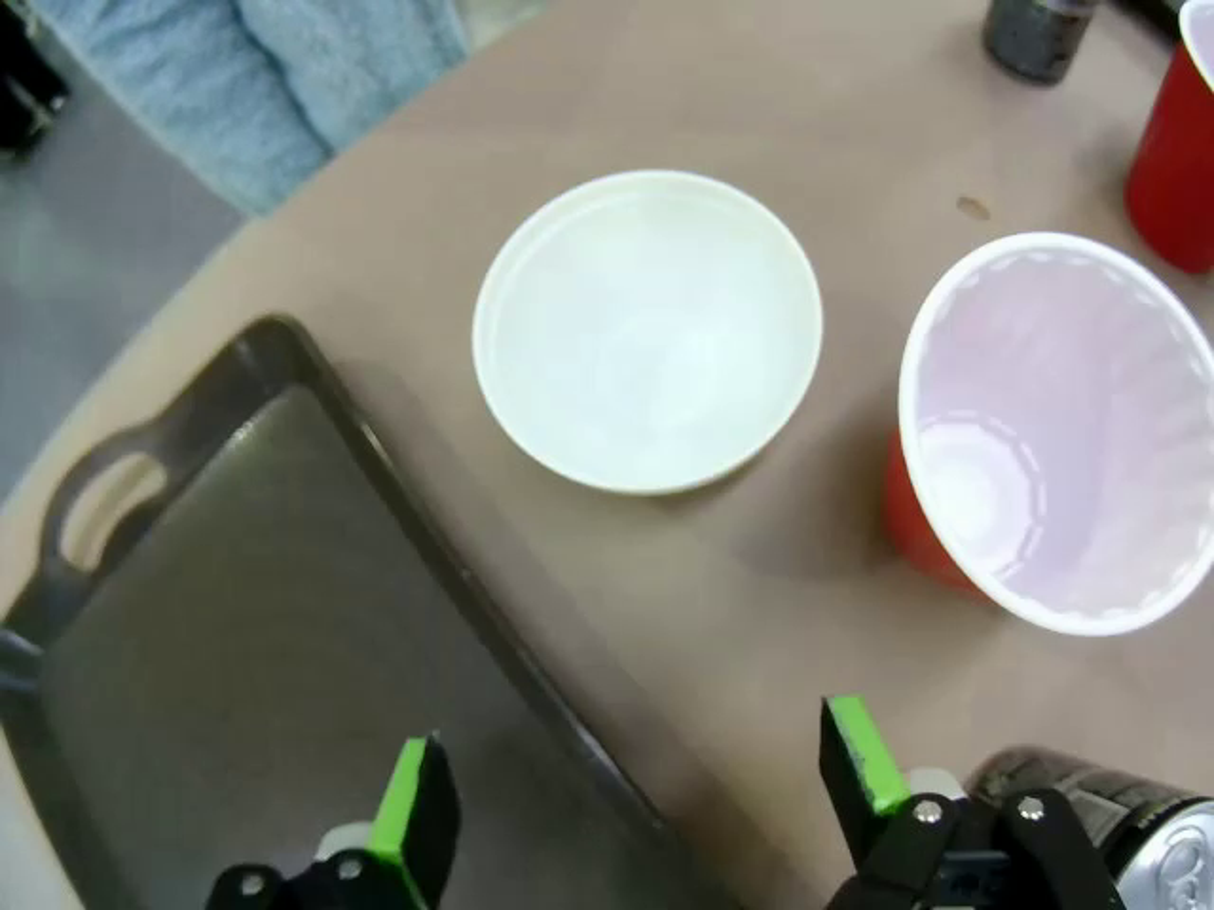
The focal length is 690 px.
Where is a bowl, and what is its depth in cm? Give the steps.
Position in the image: (645, 328)
Edges: (497, 256), (797, 406)
Apparent size = √((797 - 497)² + (406 - 256)²) = 335 px
True size ≈ 11.8 cm
Distance = focal length · true size / apparent size = 690 · 11.8 / 335 = 24.3 cm
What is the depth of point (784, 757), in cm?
23.1
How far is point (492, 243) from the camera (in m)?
0.280
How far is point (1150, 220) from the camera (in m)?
0.235
